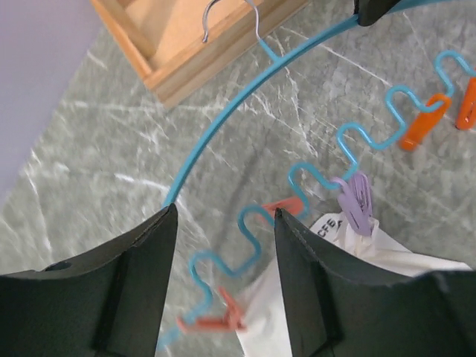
Input: If the picture were gradually cropped from its right side, which of the hook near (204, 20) or the orange clip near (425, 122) would survive longer? Return JSON.
Output: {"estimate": "the hook"}
Input: Knock the orange clip into the hook: which way does the hook go on camera, right or left? Return JSON.
Output: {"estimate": "left"}
Input: If the arm drove the camera straight at either of the hook or the orange clip at the same speed, which would leave more time to stop before impact? Return JSON.
Output: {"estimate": "the hook"}
Input: If someone denied that the orange clip is nearer the camera than the hook, would they be right or wrong? Return JSON.
Output: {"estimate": "wrong"}
